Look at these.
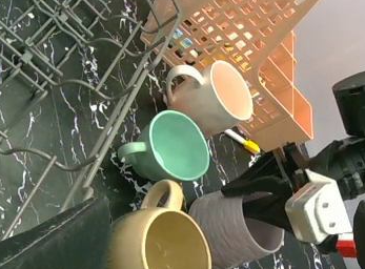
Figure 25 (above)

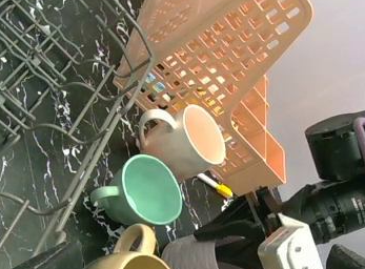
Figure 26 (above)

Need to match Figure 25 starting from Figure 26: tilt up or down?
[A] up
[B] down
B
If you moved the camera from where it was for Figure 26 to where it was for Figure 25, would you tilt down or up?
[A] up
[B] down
B
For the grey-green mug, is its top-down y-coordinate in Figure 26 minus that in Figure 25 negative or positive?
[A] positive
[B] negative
A
